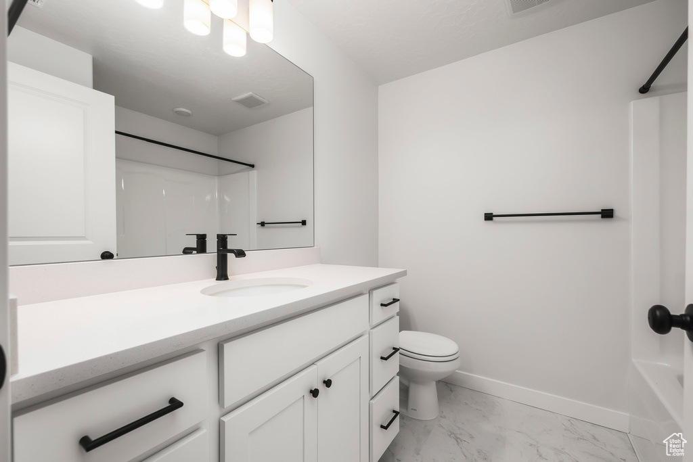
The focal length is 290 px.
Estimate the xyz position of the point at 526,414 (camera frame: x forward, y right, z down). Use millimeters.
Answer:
(1737, 1076, 1098)

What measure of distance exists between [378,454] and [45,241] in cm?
135

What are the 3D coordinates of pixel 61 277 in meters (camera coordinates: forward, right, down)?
(0.79, -0.77, 0.13)

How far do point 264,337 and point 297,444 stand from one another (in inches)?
13.3

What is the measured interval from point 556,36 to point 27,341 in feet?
8.50

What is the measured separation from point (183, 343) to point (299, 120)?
136cm

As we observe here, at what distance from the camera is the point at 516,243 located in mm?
1886

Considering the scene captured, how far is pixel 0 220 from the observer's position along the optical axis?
9.7 inches

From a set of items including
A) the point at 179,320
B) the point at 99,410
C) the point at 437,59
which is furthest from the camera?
the point at 437,59

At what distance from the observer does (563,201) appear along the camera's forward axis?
175cm

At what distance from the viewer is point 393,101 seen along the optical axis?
2361 millimetres

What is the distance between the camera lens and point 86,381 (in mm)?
446

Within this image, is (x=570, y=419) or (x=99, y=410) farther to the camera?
(x=570, y=419)

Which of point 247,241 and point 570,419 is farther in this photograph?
point 570,419

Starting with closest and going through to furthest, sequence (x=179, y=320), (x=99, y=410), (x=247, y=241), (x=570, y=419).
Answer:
1. (x=99, y=410)
2. (x=179, y=320)
3. (x=247, y=241)
4. (x=570, y=419)

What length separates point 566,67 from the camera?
1.75 meters

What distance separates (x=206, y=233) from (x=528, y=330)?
1943 millimetres

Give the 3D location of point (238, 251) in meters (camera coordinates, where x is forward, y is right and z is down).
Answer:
(1.08, -0.40, 0.08)

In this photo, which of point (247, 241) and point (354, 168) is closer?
point (247, 241)

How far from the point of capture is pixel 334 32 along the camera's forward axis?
1777 mm

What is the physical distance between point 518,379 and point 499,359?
0.50 feet

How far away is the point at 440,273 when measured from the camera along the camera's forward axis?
2.14 meters

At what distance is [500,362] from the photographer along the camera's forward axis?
1927 millimetres
